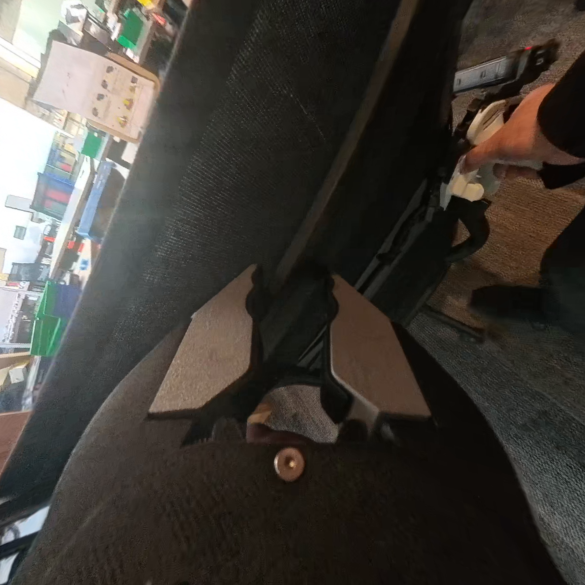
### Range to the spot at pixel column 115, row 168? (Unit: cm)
101.7 cm

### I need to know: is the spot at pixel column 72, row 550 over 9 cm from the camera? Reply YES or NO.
NO

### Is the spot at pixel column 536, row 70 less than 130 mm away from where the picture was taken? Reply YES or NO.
NO

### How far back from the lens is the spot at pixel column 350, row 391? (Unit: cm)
6.8 cm

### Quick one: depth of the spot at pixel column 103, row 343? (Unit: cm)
11.9 cm

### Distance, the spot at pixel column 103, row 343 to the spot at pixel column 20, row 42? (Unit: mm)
8607 mm

